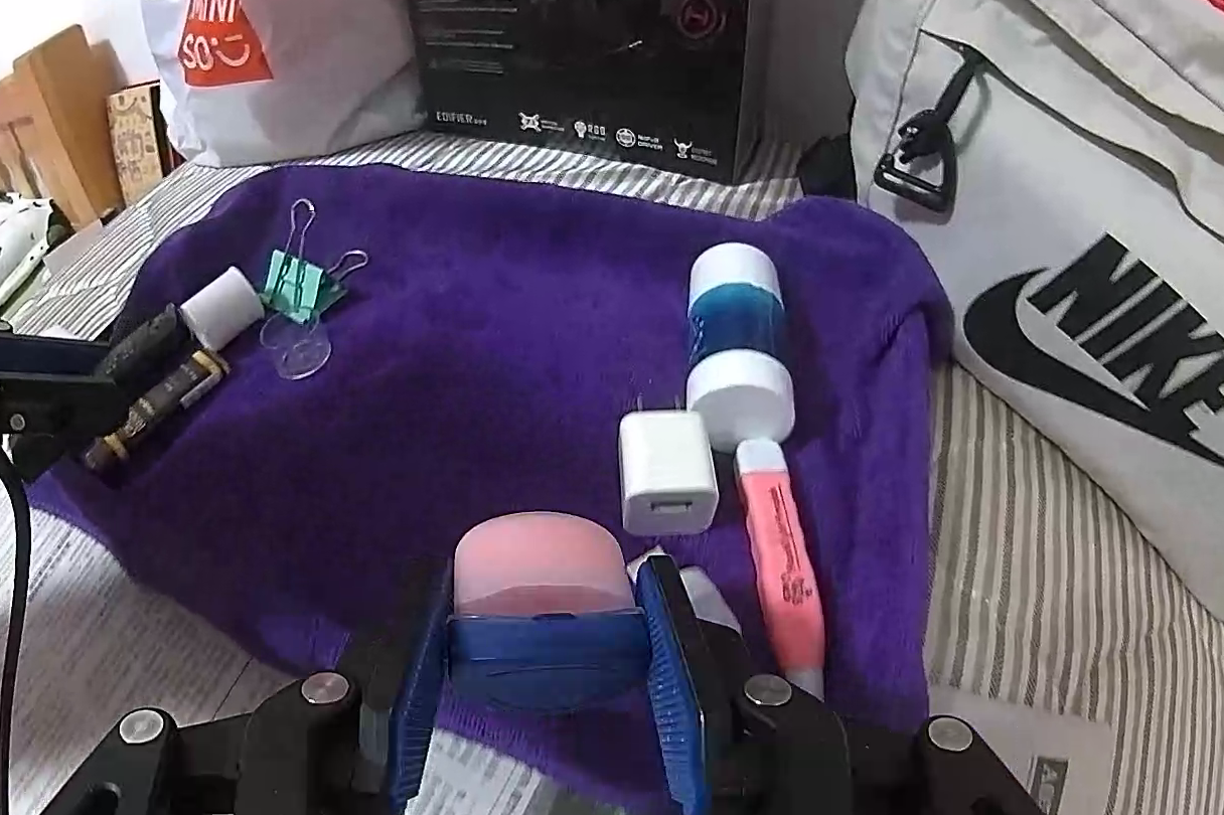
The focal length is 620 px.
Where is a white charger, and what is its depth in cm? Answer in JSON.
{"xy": [665, 458], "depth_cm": 17.4}
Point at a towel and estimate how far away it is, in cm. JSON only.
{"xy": [509, 317], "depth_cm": 25.5}
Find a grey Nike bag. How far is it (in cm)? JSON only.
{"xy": [1013, 113], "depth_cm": 15.4}
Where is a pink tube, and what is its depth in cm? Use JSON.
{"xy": [788, 594], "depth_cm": 15.8}
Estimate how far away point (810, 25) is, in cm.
30.1
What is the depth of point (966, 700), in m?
0.14
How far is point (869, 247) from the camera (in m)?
0.22
